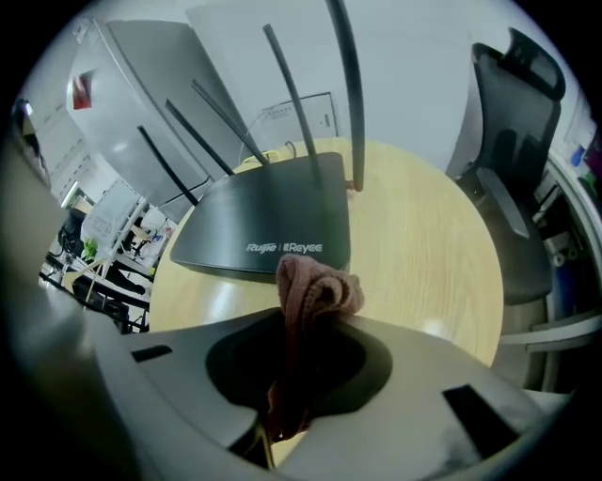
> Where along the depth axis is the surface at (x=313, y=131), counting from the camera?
48.5 cm
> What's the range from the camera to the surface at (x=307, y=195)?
14.4 cm
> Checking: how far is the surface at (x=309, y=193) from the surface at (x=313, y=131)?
50.9 cm
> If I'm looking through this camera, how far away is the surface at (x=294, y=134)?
52.5 cm
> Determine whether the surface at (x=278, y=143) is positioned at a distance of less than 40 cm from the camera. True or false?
false
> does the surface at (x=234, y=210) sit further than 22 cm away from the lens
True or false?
false
